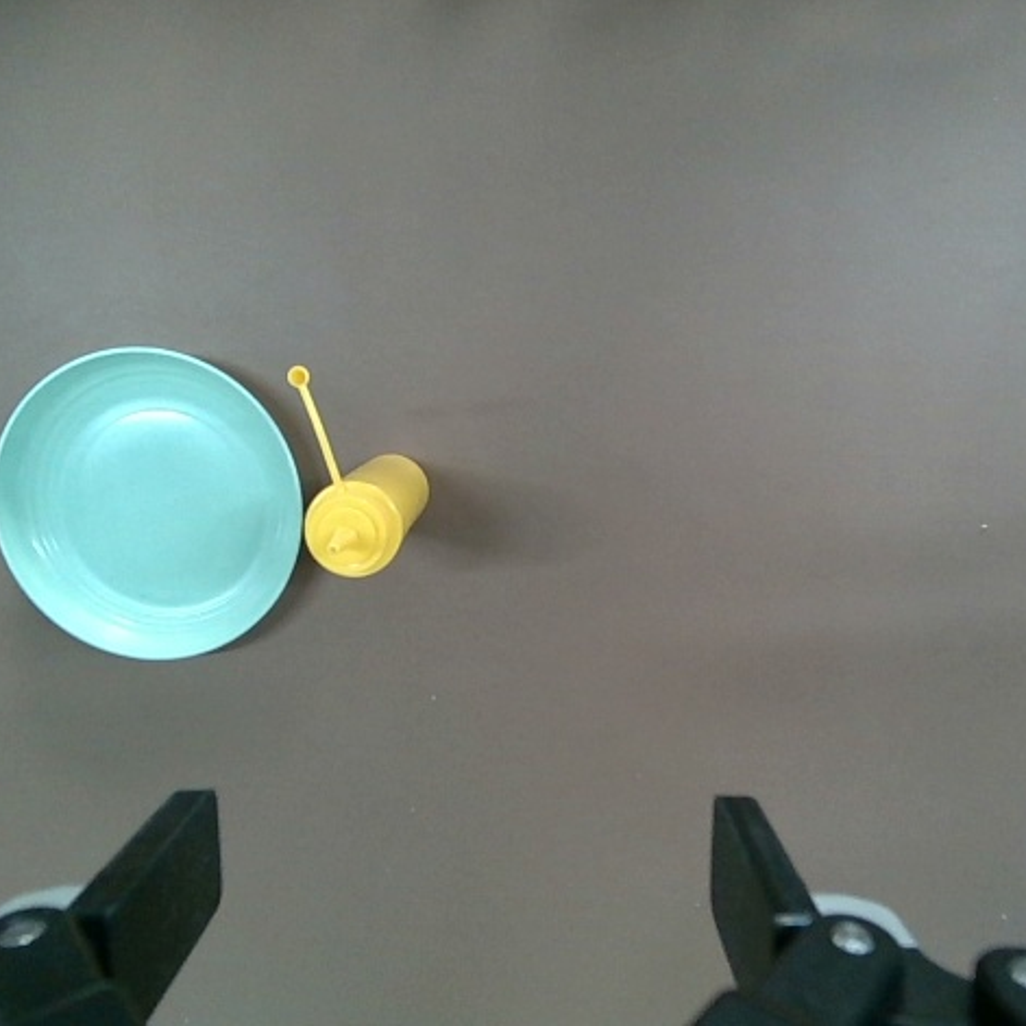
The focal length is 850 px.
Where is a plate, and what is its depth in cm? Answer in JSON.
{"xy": [147, 504], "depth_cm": 54.8}
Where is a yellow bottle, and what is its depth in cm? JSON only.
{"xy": [360, 519], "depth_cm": 40.0}
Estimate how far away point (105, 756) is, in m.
0.580
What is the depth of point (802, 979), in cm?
9.6
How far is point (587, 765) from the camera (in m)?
0.576
